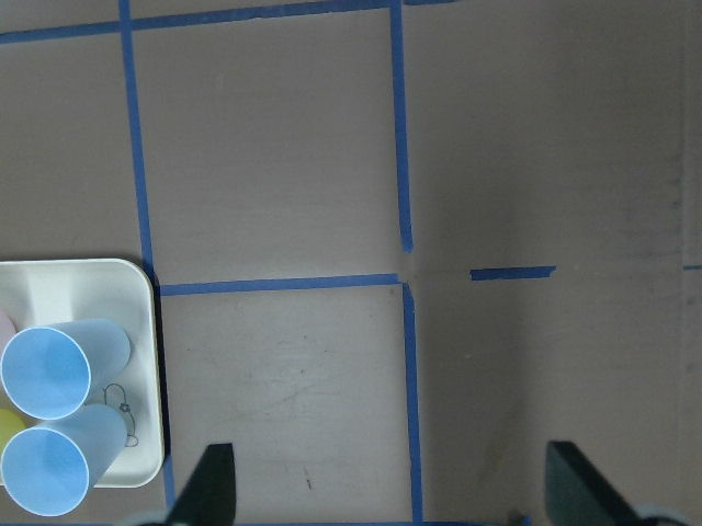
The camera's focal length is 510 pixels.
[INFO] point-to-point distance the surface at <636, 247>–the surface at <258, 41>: 377 mm
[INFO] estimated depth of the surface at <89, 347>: 416 mm
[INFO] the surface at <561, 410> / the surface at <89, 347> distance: 413 mm
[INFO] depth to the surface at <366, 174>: 452 mm
